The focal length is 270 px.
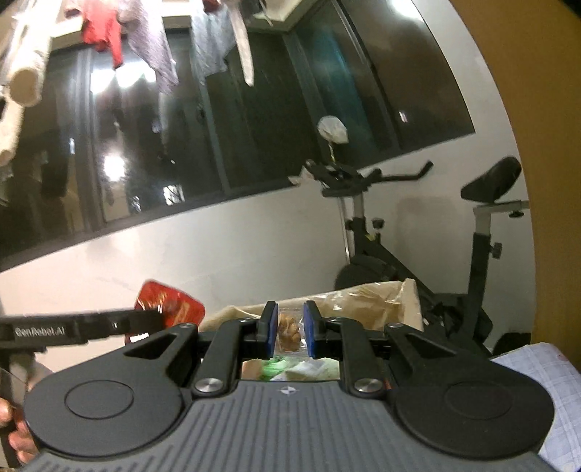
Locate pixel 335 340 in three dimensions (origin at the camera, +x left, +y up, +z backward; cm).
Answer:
(-1.7, -3.5, -9.2)

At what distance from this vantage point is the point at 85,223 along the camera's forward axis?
3.421ft

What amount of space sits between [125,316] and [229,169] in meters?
1.350

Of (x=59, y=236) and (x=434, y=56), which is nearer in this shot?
(x=434, y=56)

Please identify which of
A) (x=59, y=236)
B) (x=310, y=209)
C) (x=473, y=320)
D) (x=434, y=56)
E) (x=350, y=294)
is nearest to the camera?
(x=350, y=294)

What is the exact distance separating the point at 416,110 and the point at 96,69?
177.1 centimetres

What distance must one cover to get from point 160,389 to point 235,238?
1251 millimetres

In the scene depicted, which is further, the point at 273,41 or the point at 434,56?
the point at 273,41

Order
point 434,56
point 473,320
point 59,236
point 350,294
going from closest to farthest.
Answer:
point 350,294, point 473,320, point 434,56, point 59,236

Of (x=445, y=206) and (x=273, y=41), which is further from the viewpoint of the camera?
(x=273, y=41)

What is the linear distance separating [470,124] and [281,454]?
119.3cm

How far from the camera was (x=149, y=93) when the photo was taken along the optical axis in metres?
1.223

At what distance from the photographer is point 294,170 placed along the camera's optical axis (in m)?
1.590

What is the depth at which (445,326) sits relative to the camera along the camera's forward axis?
2.815 ft

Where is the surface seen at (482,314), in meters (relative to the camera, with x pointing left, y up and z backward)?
(-0.703, -0.267, -0.777)

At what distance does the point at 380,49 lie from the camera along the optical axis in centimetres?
112.6

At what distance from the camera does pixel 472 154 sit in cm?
84.4

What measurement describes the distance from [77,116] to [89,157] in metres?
0.278

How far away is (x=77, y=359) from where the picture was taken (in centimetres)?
84.0

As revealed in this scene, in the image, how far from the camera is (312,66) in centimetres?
162.4

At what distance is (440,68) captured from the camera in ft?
2.817

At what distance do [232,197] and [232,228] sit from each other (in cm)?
18.8

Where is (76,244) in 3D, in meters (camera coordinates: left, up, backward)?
(0.945, -0.015, -0.929)
